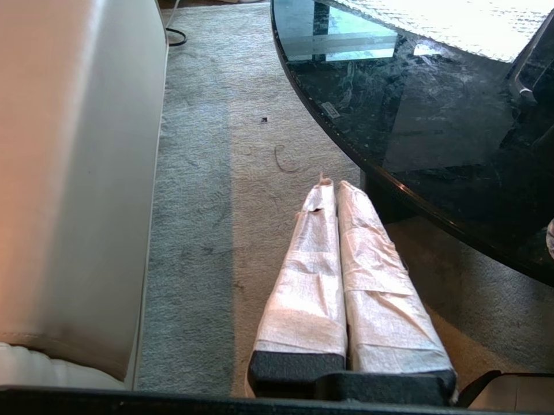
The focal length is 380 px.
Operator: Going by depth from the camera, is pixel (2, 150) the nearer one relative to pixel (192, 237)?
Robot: Yes
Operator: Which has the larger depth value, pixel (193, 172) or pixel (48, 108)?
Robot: Pixel (193, 172)
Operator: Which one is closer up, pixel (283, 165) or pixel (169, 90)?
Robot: Pixel (283, 165)
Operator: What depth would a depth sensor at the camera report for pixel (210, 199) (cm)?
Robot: Around 88.4 cm
